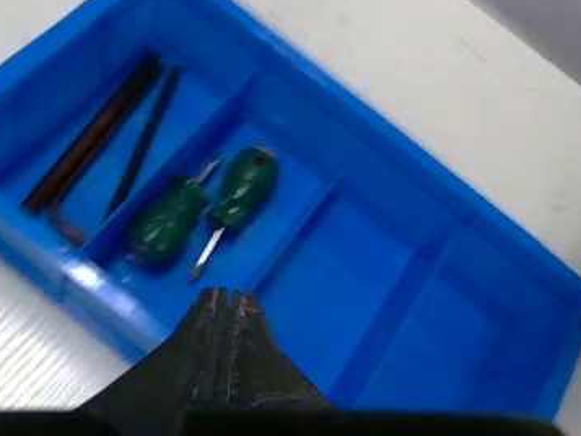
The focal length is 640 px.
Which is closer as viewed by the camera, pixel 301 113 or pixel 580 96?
pixel 301 113

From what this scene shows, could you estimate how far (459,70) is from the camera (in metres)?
0.556

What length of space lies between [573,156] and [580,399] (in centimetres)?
21.0

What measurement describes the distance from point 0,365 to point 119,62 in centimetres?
20.6

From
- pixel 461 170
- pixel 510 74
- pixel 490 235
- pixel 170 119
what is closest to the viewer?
pixel 490 235

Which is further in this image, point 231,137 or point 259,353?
point 231,137

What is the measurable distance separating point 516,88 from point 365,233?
22.4 cm

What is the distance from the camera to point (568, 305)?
1.317 ft

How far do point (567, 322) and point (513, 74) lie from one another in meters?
0.267

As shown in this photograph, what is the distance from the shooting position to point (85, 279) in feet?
0.959

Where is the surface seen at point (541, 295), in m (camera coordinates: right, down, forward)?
(0.159, 0.049, 0.414)

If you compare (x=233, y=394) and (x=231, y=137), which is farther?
(x=231, y=137)

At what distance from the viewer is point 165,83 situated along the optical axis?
442 mm

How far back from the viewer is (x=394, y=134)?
0.394m

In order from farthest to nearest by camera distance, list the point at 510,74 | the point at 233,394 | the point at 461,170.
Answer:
1. the point at 510,74
2. the point at 461,170
3. the point at 233,394

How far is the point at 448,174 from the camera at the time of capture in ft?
1.301

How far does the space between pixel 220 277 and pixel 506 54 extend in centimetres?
35.2

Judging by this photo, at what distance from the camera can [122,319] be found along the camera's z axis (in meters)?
0.296

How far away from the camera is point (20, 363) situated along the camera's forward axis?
1.123ft

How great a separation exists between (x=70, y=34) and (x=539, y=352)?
13.16 inches

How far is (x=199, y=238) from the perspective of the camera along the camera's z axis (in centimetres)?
40.5

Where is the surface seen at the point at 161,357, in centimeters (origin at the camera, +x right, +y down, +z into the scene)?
(-2.0, 2.2, 10.0)

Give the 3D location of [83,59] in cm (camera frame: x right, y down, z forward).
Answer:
(-12.1, -9.3, 37.0)
